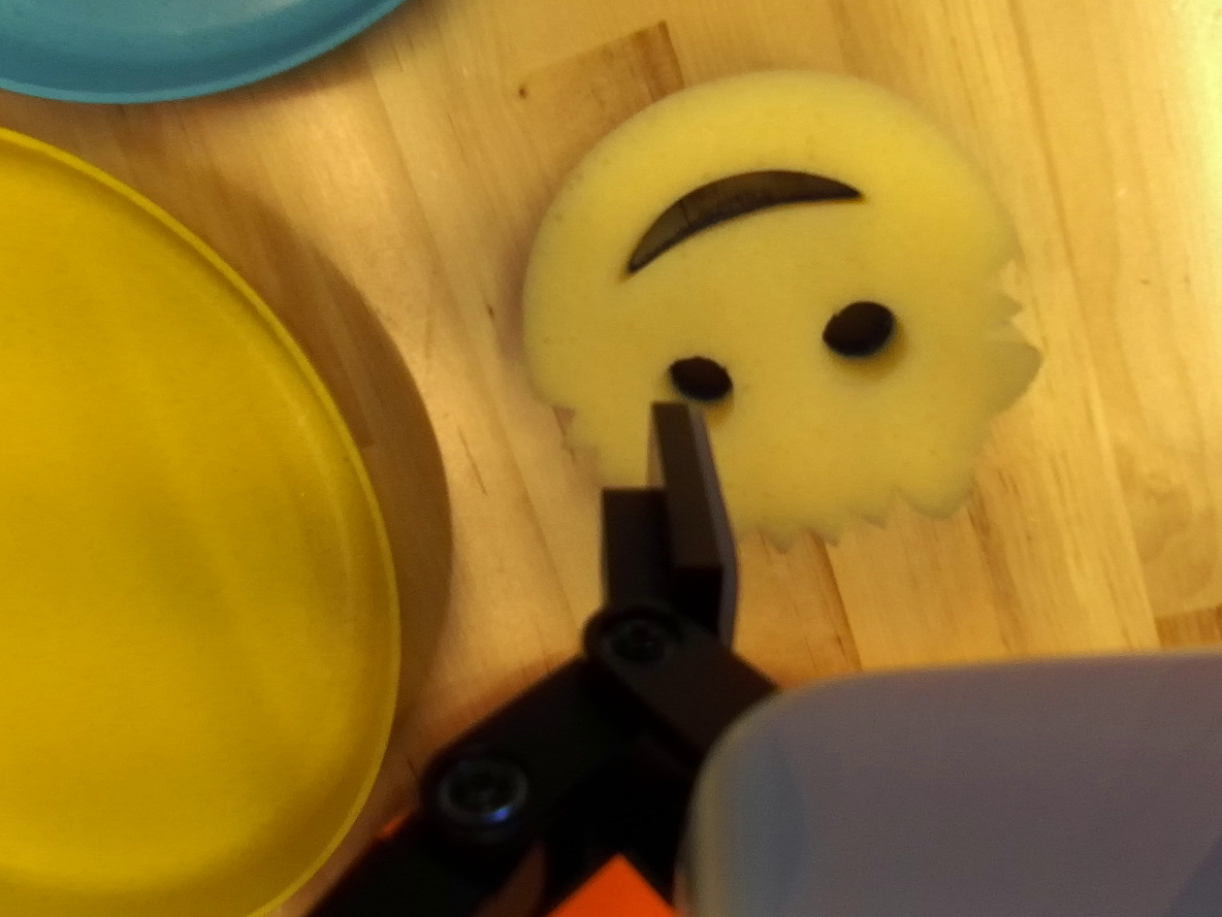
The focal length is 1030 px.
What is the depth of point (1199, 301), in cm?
23.1
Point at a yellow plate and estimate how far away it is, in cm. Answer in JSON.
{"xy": [16, 582], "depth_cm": 30.7}
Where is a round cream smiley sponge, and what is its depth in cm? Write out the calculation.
Position in the image: (773, 250)
Edges: (527, 353), (1003, 265)
Apparent span = √((1003 - 527)² + (353 - 265)²) = 484 px
Physical span ≈ 9.8 cm
Distance from the camera = focal length · physical span / apparent span = 1030 · 9.8 / 484 = 20.9 cm
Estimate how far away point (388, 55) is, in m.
0.246
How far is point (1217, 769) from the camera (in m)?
0.069
